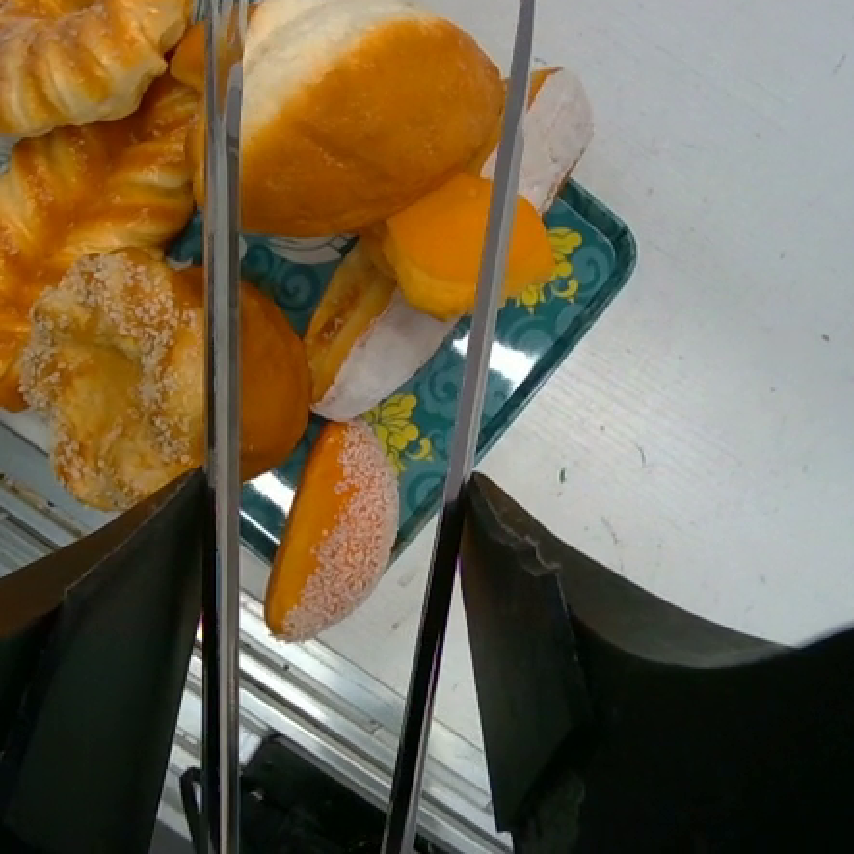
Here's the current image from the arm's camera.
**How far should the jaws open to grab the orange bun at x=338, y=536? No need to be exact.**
5 centimeters

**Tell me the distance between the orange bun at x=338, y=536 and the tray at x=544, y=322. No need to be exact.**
17 centimeters

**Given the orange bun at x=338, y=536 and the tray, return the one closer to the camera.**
The orange bun

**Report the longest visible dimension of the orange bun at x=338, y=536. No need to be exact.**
11 centimeters

